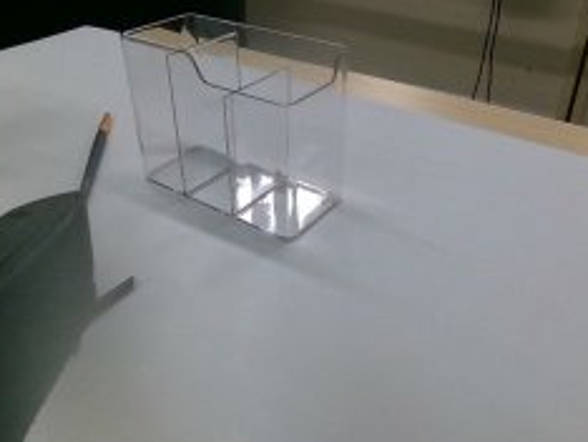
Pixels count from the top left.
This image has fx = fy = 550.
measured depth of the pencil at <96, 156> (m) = 0.394
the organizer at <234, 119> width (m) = 0.131
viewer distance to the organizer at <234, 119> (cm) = 29.2
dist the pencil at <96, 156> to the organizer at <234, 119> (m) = 0.153
